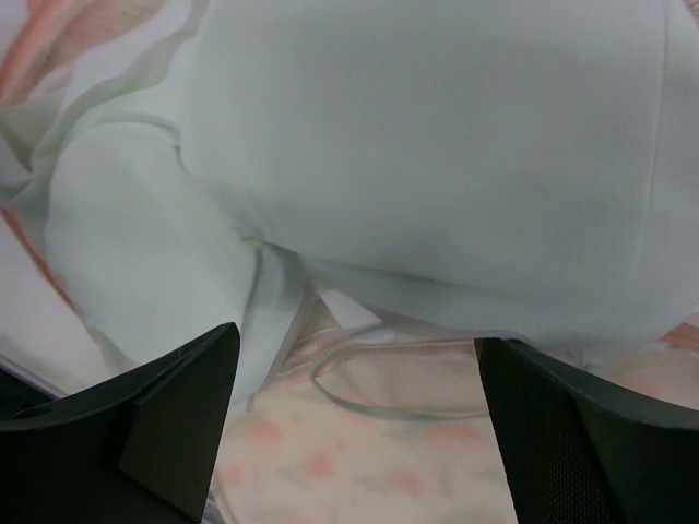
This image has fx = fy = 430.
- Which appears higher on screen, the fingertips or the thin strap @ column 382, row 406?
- The fingertips
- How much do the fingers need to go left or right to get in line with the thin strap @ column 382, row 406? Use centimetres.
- Right 1.3 cm
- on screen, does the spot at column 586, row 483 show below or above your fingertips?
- Below
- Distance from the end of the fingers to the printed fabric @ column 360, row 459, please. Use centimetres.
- 11.5 cm
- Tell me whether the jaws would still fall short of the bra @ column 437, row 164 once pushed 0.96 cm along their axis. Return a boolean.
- True
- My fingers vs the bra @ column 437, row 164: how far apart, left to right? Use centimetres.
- Right 2.5 cm
